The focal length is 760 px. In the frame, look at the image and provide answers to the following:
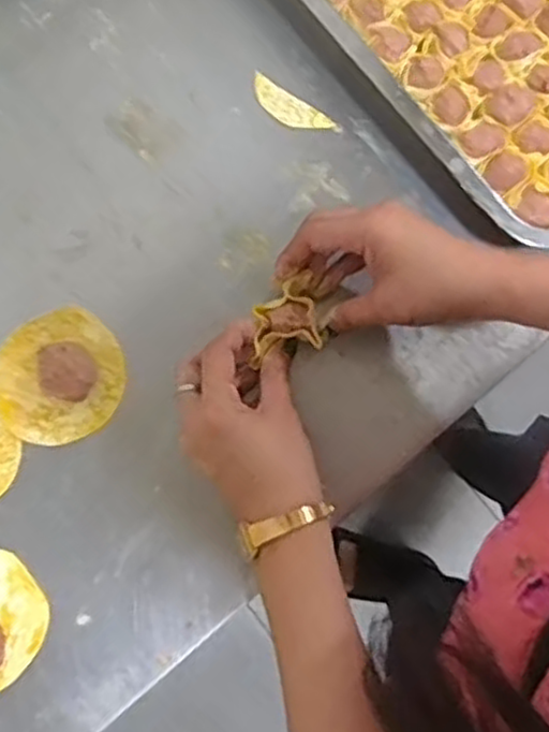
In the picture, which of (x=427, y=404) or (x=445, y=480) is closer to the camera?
(x=427, y=404)

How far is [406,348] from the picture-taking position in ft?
1.640

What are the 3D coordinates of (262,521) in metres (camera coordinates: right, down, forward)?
(-0.007, 0.080, 0.422)

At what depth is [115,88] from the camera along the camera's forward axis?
0.507 metres

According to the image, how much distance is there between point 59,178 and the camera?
502 millimetres

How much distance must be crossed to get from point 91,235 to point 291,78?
0.176 m

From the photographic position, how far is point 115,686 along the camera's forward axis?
47.3 cm

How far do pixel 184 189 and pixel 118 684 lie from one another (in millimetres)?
307

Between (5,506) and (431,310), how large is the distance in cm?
28.4

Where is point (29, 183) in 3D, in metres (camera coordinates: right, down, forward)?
(-0.166, -0.125, 0.500)

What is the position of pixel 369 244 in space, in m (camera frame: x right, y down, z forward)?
(0.053, -0.070, 0.427)

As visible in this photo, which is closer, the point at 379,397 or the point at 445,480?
the point at 379,397

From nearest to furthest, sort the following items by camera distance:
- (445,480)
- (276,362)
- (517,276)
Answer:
(517,276) → (276,362) → (445,480)

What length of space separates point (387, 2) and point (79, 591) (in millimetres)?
424

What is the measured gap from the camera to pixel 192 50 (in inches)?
20.13

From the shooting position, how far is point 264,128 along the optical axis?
0.509m

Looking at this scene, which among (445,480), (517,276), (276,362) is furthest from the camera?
(445,480)

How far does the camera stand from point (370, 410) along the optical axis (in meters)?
0.498

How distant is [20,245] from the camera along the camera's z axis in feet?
1.624

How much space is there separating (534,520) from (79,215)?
0.330 metres

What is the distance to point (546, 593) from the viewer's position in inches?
14.46

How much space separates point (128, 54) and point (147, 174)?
0.090m
